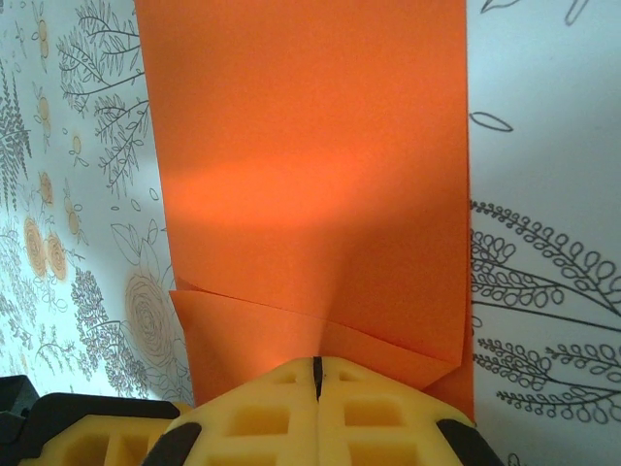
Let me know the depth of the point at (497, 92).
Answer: 0.061 m
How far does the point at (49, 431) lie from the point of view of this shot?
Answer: 0.099 m
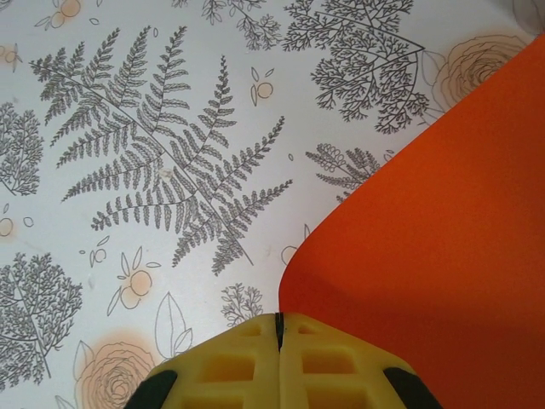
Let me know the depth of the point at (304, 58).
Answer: 0.146 m
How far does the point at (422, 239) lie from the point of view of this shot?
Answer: 0.106 m
